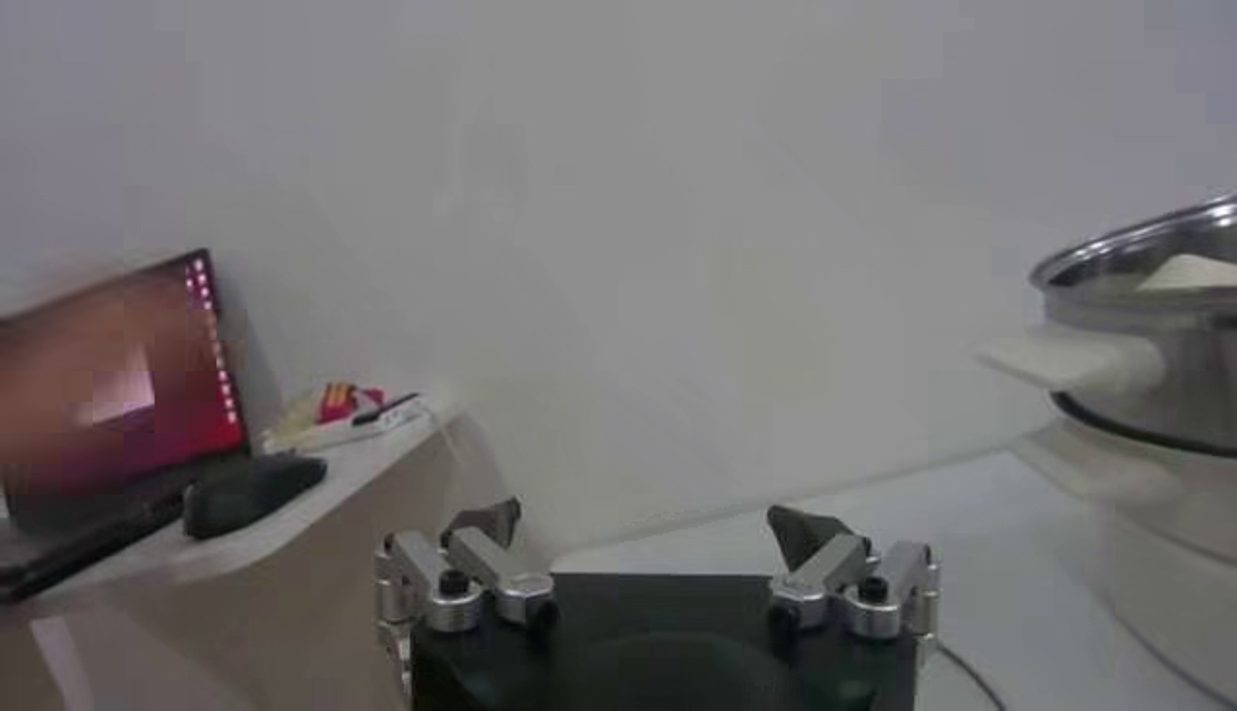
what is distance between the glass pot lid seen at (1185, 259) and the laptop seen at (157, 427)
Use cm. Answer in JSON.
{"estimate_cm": 94.4}
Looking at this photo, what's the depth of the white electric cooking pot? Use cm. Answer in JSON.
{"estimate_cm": 28.2}
